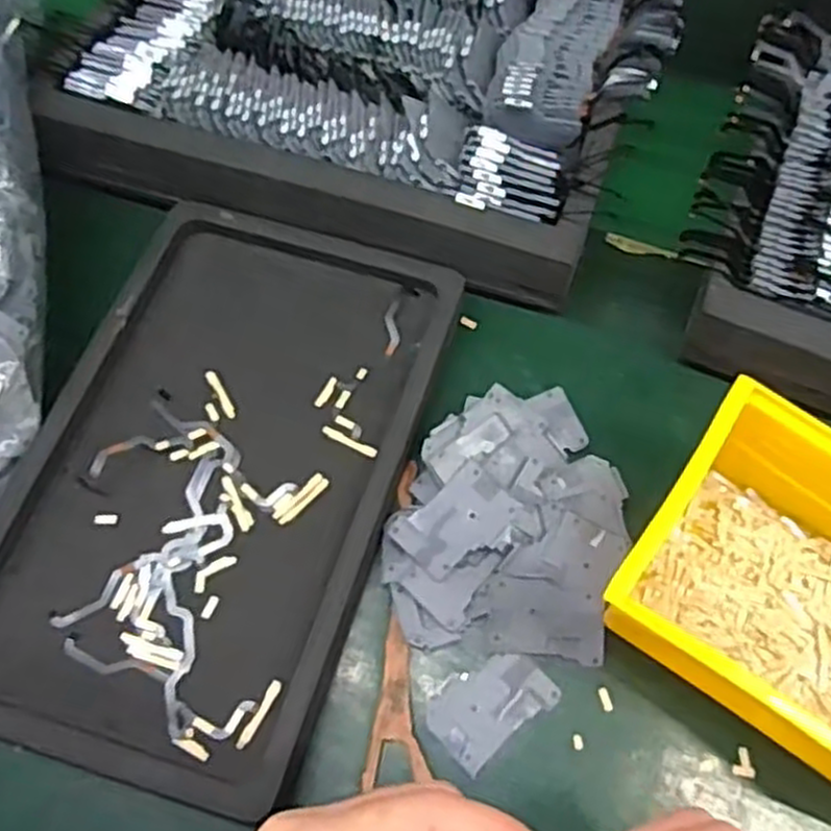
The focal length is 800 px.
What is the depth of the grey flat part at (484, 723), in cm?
32.4
